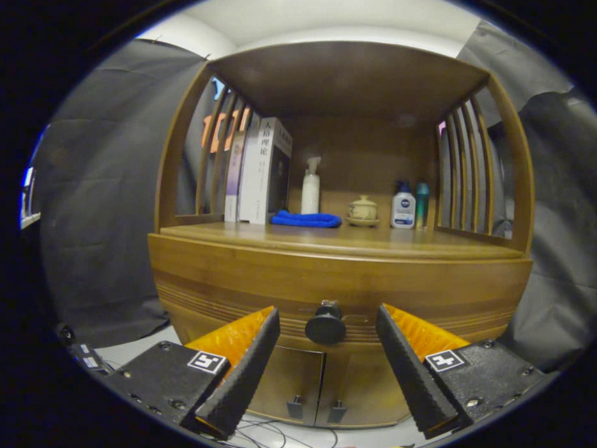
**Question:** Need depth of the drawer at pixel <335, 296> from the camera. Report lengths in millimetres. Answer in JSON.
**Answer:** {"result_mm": 198}

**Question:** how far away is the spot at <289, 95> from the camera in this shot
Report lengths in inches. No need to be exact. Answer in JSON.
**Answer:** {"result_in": 17}

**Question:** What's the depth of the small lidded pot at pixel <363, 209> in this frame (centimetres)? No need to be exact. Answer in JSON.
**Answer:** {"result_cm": 45}

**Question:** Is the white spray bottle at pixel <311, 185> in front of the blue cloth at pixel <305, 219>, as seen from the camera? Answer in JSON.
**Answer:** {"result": false}

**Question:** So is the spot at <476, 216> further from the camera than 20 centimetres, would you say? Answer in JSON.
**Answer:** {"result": true}

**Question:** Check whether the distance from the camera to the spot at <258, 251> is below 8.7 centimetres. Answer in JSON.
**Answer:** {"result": false}

